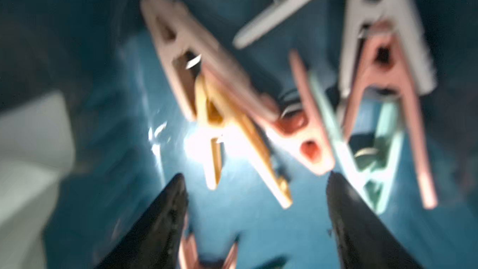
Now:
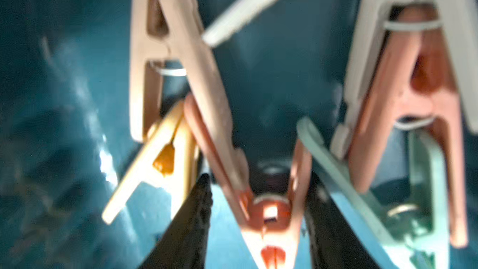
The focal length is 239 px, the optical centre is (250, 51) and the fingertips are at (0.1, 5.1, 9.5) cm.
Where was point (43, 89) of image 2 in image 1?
[113, 76]
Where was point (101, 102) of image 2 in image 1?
[150, 89]
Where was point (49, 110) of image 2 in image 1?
[118, 91]
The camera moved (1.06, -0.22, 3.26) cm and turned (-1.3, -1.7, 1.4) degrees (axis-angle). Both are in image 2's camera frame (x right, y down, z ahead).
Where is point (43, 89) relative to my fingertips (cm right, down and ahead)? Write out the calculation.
Same point in image 1: (113, 76)
Lens distortion: small
Without the rotation = (113, 76) rotated by (1.3, 1.7, -1.4) degrees = (123, 73)
Parallax in x = 123 - 43 = 80 px
Pixels from centre = 123 - 250 = -127 px
Depth = (focal length * move right - pixels from centre * move ahead) / parallax = (239 * 1.06 - (-127) * 3.26) / 80 = (253.34 - (-414.02)) / 80 = 667.36 / 80 = 8.3 cm
Right of the camera = (x - centre x) * depth / focal length = (43 - 250) * 8.3 / 239 = -7.2 cm
Down from the camera = (y - centre y) * depth / focal length = (89 - 51) * 8.3 / 239 = 1.3 cm
Offset = (right, down, depth) - fingertips = (-7.2, 1.3, 8.3) - (0.1, 5.1, 9.5) = (-7.3, -3.8, -1.2) cm
Is that point where the fingertips would close? no
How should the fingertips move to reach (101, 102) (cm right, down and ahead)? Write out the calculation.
Same point in image 1: (150, 89)
Lens distortion: small
Without the rotation = (150, 89) rotated by (1.3, 1.7, -1.4) degrees = (159, 85)
Parallax in x = 159 - 101 = 58 px
Pixels from centre = 159 - 250 = -91 px
Depth = (focal length * move right - pixels from centre * move ahead) / parallax = (239 * 1.06 - (-91) * 3.26) / 58 = (253.34 - (-296.66)) / 58 = 550 / 58 = 9.5 cm
Right of the camera: about -6.0 cm
Down from the camera: about 1.9 cm
Offset = (right, down, depth) - fingertips = (-6.0, 1.9, 9.5) - (0.1, 5.1, 9.5) = (-6.1, -3.2, 0.0) cm
Is that point where the fingertips would close? no
